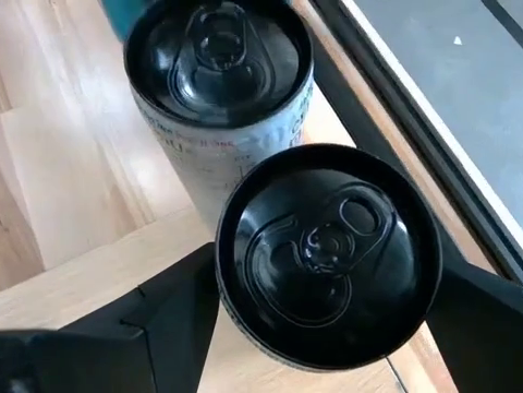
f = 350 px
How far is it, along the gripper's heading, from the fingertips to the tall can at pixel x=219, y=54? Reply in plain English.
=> 0.018 meters forward.
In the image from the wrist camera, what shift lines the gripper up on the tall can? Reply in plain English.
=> Roughly 0.033 meters to the left and 0.059 meters up.
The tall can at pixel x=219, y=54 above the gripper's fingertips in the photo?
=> Yes.
